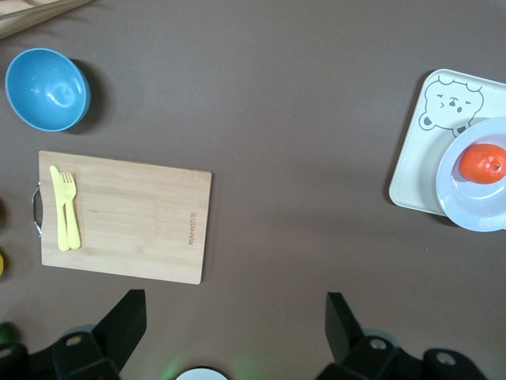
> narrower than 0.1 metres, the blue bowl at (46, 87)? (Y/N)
N
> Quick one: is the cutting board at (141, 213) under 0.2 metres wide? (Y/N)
N
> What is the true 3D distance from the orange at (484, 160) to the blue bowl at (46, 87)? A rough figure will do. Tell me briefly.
Somewhere around 0.80 metres.
